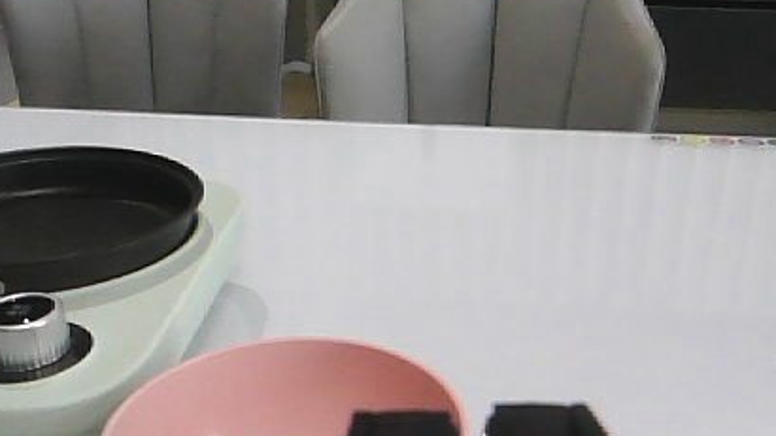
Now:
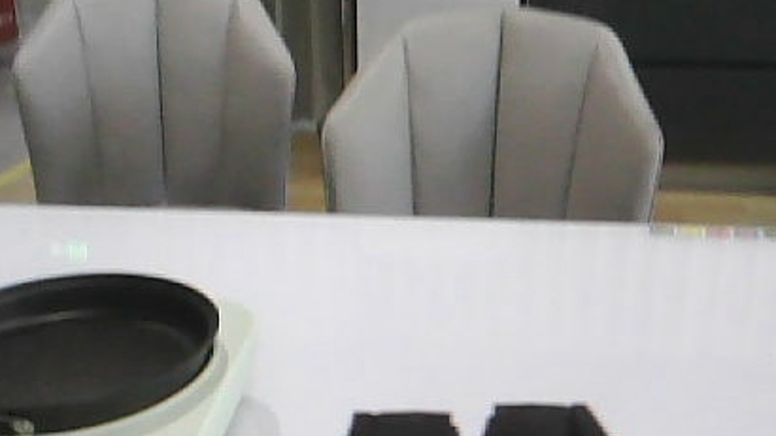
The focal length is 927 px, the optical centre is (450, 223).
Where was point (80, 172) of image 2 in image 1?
[66, 91]
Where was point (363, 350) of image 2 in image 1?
[354, 239]
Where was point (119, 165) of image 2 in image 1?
[107, 84]
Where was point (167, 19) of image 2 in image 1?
out of view
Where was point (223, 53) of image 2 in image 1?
out of view
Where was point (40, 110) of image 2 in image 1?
[24, 25]
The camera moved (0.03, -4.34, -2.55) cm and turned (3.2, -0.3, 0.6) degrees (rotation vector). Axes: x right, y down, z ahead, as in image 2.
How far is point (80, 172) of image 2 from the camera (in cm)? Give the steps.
In image 1: (66, 91)
Lens distortion: small
Corrected for the turn = (66, 91) rotated by (-3.2, 0.3, -0.6) degrees = (73, 148)
Shift in y = 148 - 172 = -24 px
Pixels from centre = 148 - 223 = -75 px
Depth = (focal length * move down - pixels from centre * move ahead) / shift = (927 * (-4.34) - (-75) * (-2.55)) / (-24) = (-4023.18 - 191.25) / (-24) = -4214.43 / (-24) = 175.6 cm
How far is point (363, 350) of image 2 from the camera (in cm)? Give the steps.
In image 1: (354, 239)
Lens distortion: small
Corrected for the turn = (354, 239) rotated by (-3.2, 0.3, -0.6) degrees = (359, 292)
Shift in y = 292 - 350 = -58 px
Pixels from centre = 292 - 223 = 69 px
Depth = (focal length * move down - pixels from centre * move ahead) / shift = (927 * (-4.34) - 69 * (-2.55)) / (-58) = (-4023.18 - (-175.95)) / (-58) = -3847.23 / (-58) = 66.3 cm
